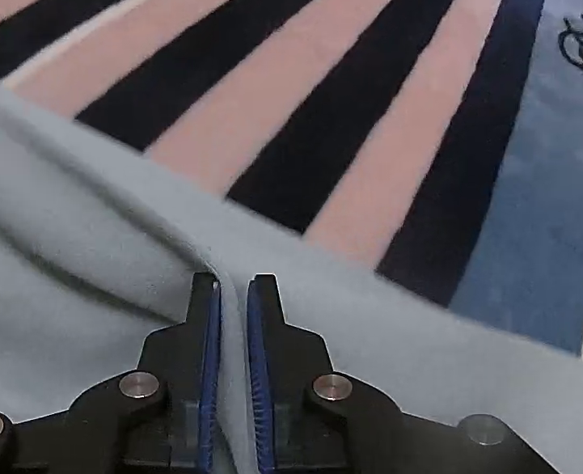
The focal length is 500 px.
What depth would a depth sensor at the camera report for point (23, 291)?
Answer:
12.5 cm
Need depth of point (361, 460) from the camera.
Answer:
6.5 cm
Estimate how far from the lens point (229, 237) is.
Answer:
15.3 cm
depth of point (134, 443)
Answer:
6.7 cm
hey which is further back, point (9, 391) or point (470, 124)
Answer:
point (470, 124)
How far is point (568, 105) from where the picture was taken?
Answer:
26.0 cm
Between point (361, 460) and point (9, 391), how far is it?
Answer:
10.0 cm
